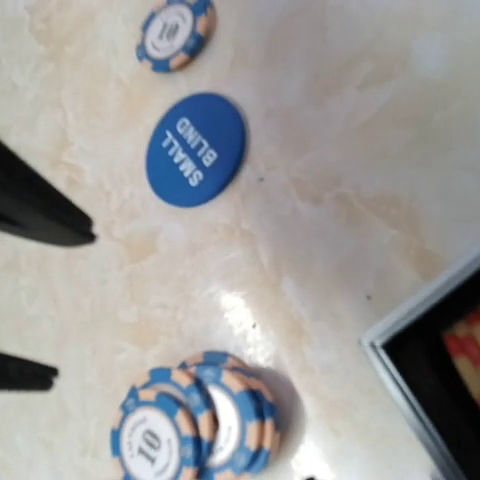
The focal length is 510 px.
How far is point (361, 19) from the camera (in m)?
0.175
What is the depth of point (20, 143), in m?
0.287
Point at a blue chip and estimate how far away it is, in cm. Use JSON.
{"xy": [154, 440], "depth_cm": 16.5}
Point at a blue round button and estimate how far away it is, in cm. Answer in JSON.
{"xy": [199, 139], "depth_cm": 20.3}
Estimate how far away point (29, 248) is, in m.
0.262
